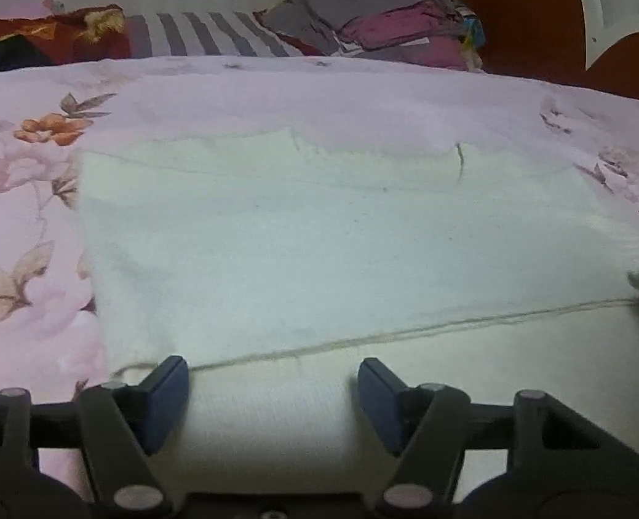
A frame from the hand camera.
Q: Hey, which is nearer the camera, the pale cream cloth at pixel (347, 246) or the spot at pixel (335, 347)?
A: It looks like the spot at pixel (335, 347) is nearer.
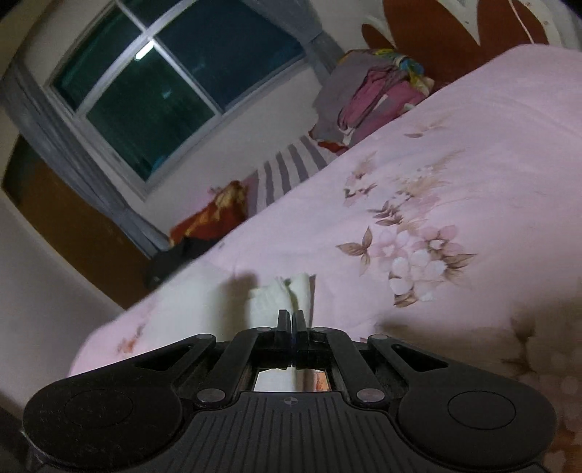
Q: Hey, which is nearer the camera, the spot at pixel (156, 148) or the white garment at pixel (287, 297)?
A: It looks like the white garment at pixel (287, 297) is nearer.
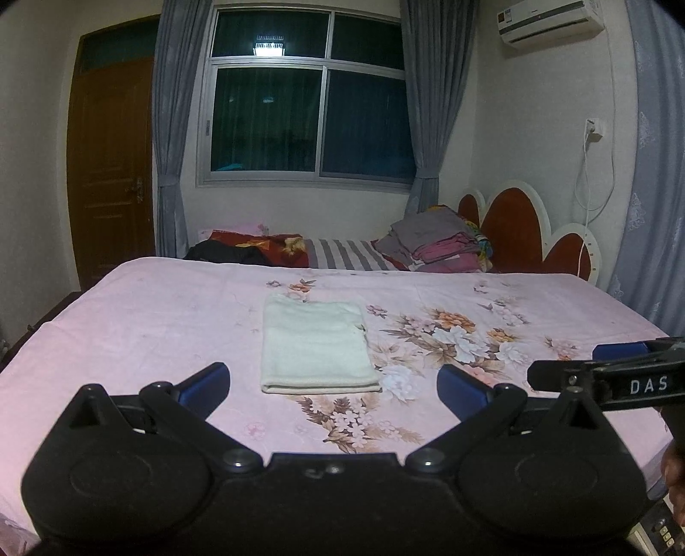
Q: Hey, which is nearer the camera, the red headboard at pixel (514, 227) or the cream-white garment at pixel (317, 344)?
A: It looks like the cream-white garment is nearer.
